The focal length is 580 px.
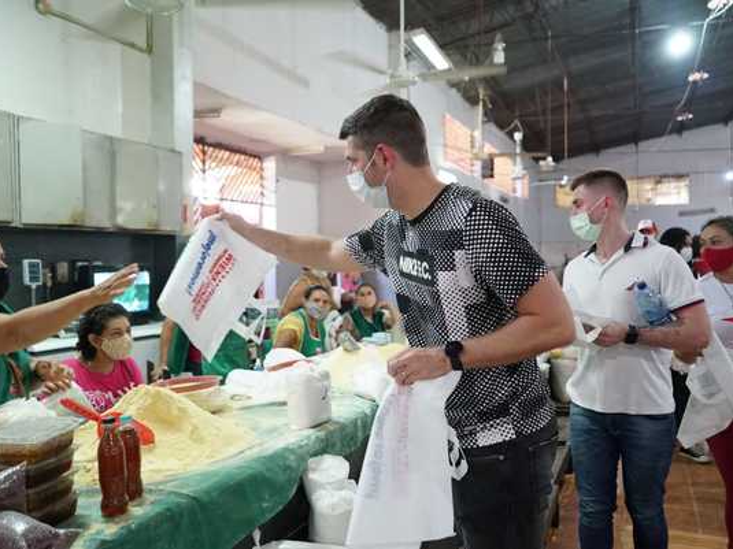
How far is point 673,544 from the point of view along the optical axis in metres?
3.08

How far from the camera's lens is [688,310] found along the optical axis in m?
2.08

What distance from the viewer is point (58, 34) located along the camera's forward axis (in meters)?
4.86

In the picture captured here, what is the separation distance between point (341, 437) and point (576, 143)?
16.4 meters

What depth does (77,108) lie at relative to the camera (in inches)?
200

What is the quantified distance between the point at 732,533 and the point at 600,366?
111 cm

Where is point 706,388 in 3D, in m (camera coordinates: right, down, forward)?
(1.49, 0.50, 2.49)

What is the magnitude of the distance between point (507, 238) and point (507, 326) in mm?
191

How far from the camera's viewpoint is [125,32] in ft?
17.4

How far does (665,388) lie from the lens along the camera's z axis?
2137mm

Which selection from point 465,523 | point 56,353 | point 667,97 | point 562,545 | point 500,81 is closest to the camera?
point 465,523

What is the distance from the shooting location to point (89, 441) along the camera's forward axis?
167 centimetres

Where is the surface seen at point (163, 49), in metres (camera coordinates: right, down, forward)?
(-1.86, -2.07, 5.36)

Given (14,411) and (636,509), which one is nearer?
(14,411)

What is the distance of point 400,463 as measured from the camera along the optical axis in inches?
53.6

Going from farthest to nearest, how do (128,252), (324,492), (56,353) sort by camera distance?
1. (128,252)
2. (56,353)
3. (324,492)

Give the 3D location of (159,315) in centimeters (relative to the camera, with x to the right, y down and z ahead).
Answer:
(-205, 41, 578)

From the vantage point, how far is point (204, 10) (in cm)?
547

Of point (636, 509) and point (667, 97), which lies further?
point (667, 97)

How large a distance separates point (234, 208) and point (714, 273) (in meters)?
6.28

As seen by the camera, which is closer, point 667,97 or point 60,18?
point 60,18

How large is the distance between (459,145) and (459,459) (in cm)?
1012

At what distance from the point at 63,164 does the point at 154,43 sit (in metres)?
1.63
